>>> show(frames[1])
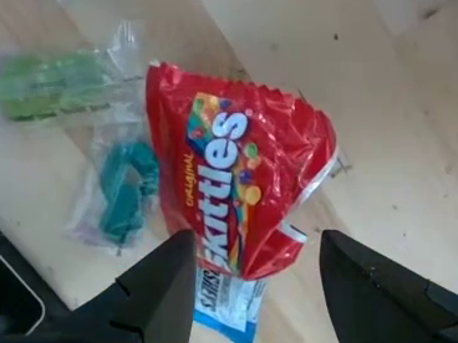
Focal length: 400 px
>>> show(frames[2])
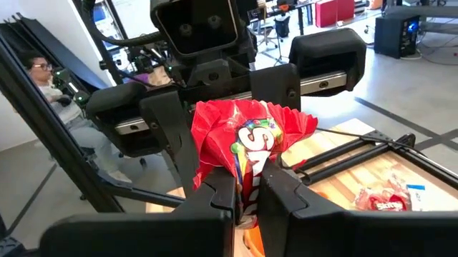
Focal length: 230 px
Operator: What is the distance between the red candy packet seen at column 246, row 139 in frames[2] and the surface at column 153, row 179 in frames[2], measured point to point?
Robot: Straight line: 2158 mm.
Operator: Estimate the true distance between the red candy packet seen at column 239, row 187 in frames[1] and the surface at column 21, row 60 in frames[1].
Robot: The distance is about 101 mm.
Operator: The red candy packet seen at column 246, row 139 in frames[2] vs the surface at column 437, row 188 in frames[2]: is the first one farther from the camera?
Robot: nope
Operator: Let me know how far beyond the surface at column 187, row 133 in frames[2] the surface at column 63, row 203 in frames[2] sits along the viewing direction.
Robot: The gap is 2028 mm.
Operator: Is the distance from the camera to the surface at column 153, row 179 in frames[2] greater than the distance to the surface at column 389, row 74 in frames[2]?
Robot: nope
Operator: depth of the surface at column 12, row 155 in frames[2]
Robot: It's 3451 mm away.
